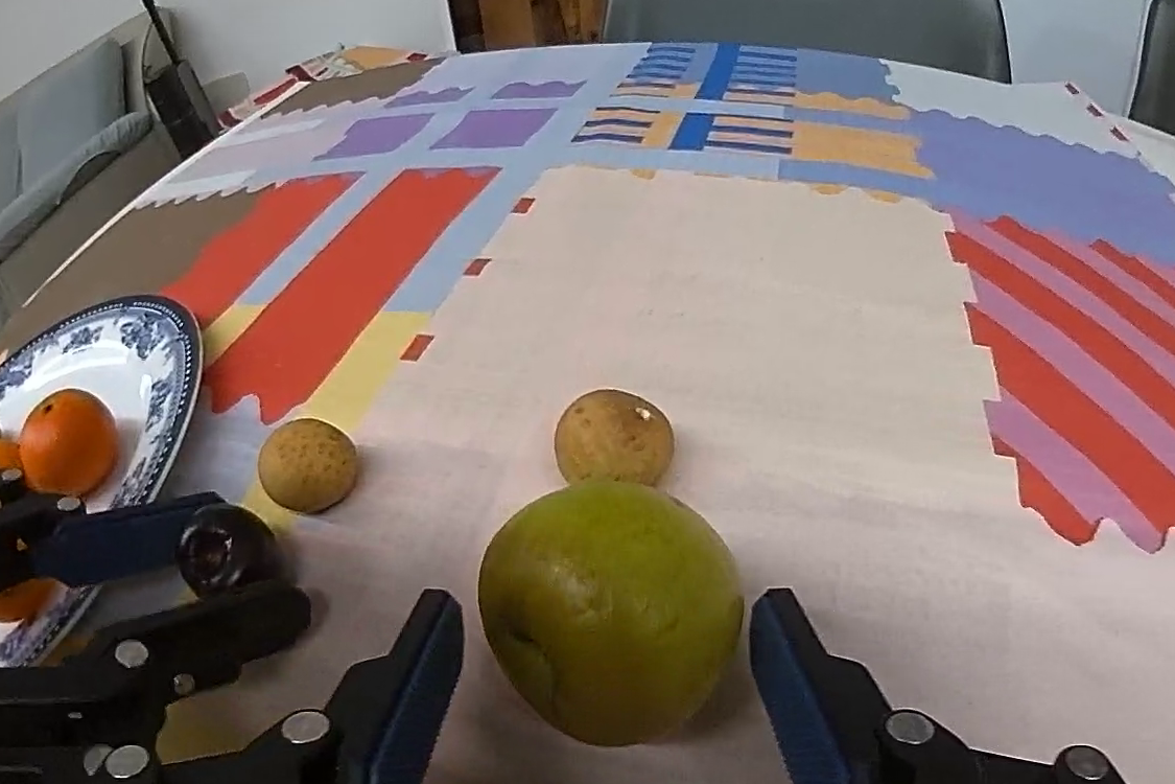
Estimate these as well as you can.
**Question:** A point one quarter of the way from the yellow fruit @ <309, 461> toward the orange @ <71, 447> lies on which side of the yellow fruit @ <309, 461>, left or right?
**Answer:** left

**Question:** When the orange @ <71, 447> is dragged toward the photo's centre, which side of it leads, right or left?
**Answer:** right

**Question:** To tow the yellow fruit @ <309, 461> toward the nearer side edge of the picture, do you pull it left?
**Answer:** yes

